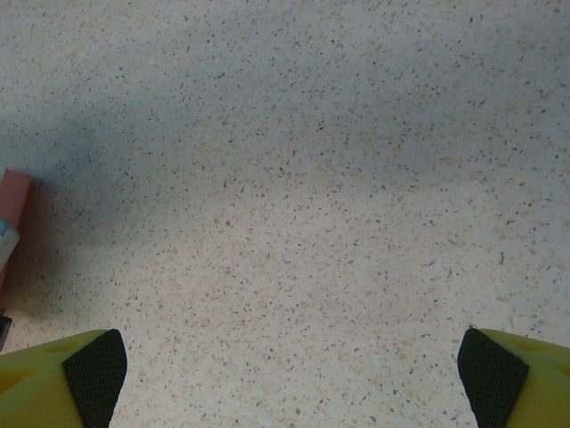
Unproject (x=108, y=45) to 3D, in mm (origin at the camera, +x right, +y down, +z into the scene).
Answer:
(-175, -169, 339)

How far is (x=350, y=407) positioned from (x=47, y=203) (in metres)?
0.320

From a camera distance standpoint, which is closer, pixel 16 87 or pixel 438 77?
pixel 438 77

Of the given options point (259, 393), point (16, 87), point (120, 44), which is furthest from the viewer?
point (16, 87)

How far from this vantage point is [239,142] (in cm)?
28.4

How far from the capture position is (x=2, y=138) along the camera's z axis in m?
0.359

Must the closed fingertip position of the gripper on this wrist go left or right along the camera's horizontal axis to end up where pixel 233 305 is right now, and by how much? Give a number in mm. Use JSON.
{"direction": "left", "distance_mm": 41}

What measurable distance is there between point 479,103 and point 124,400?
0.348 metres

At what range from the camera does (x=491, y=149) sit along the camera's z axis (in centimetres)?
23.2

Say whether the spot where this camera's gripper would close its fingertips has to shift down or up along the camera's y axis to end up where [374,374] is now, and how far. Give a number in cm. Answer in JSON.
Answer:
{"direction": "down", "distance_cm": 7.0}

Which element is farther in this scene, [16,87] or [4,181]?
[16,87]

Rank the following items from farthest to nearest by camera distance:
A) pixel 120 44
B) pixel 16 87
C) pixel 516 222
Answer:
pixel 16 87 > pixel 120 44 > pixel 516 222

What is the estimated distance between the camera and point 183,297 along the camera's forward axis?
276 mm

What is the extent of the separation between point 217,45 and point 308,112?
0.109m

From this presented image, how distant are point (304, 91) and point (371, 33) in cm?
6.8

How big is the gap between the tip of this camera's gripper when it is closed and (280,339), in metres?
0.166

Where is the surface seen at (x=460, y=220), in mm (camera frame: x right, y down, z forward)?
(116, 2, 230)

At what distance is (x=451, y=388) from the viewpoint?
217 mm

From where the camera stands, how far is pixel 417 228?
0.777 feet

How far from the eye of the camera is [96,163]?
1.051 feet

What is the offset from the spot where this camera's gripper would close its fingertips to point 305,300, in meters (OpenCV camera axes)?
(0.013, 0.024, 0.157)

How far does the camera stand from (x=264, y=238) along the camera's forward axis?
0.265 m

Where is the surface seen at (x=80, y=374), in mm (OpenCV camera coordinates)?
(-45, 34, 76)

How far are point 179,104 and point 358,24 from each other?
16.3cm

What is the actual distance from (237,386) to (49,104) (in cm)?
32.6

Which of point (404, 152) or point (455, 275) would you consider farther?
point (404, 152)

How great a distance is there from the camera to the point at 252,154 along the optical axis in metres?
0.279
